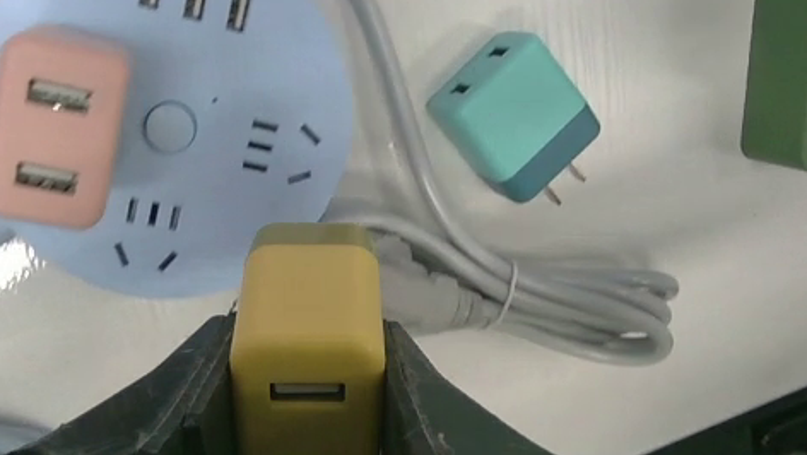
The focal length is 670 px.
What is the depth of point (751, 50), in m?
0.27
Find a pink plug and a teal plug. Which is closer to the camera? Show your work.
Pink plug: at (57, 127), depth ≈ 14.0 cm
Teal plug: at (513, 113), depth ≈ 22.0 cm
Compare the depths: 14.0 < 22.0
Closer: pink plug
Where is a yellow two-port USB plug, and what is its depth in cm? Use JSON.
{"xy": [306, 363], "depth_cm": 10.9}
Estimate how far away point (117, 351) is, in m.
0.24
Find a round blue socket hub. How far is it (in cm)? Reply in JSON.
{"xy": [163, 122], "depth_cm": 18.8}
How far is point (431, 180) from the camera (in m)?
0.23
